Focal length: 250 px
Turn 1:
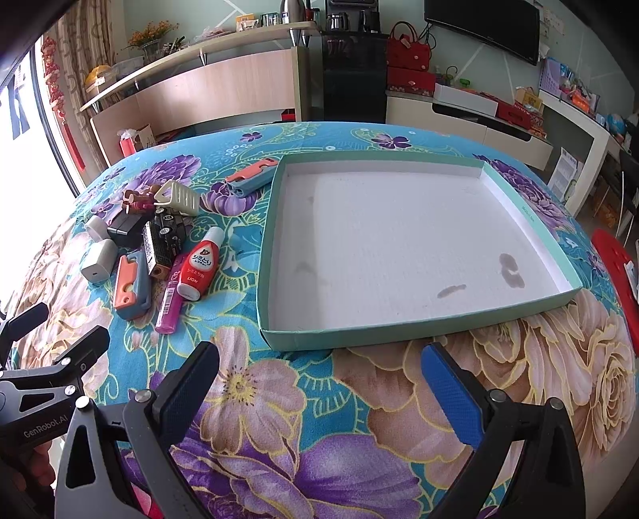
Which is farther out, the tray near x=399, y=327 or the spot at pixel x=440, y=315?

The spot at pixel x=440, y=315, it's more distant.

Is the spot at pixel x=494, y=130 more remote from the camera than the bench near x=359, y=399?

yes

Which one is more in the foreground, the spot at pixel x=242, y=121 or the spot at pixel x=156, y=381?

The spot at pixel x=156, y=381, it seems.

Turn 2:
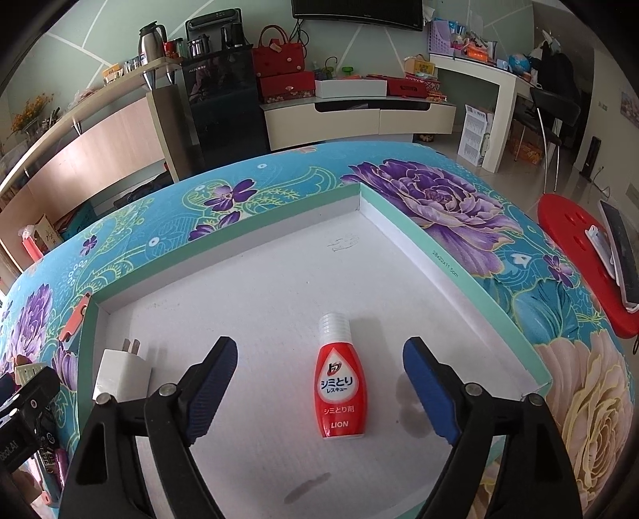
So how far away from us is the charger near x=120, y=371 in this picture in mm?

Estimated at 113 millimetres.

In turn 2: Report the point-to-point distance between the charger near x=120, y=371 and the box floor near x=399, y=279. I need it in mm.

Straight line: 213 millimetres.

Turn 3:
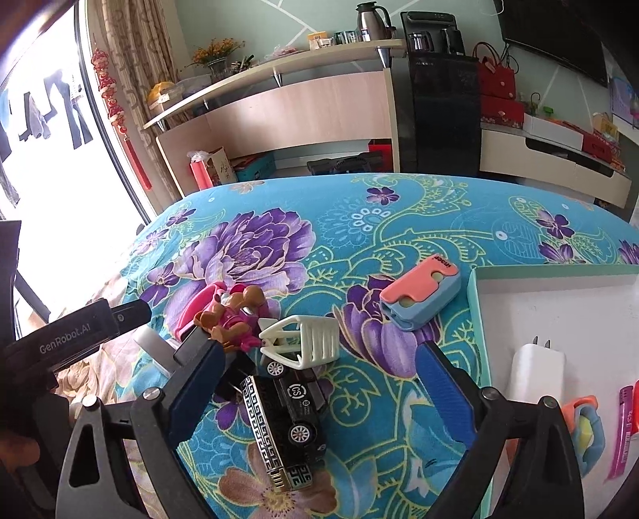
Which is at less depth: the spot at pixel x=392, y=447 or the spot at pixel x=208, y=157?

That would be the spot at pixel x=392, y=447.

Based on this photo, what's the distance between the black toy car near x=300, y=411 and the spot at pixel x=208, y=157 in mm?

Straight line: 1418 millimetres.

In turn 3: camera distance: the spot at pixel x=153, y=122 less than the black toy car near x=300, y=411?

no

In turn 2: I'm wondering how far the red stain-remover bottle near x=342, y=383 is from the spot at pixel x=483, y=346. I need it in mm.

The distance is about 104 millimetres.

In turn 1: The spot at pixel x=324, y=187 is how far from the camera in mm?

Its depth is about 273 millimetres.

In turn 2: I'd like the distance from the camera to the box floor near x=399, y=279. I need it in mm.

Looks like 180 millimetres.

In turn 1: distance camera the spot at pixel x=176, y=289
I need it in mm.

Looks like 180 millimetres.

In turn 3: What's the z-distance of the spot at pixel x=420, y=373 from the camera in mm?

Looks like 102 millimetres.

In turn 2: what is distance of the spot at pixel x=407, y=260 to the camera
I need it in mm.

About 192 millimetres.

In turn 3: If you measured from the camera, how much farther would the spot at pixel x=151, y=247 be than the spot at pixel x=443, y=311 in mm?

It's 175 millimetres deeper.

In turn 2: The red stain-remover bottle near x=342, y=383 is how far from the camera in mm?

About 114 millimetres.

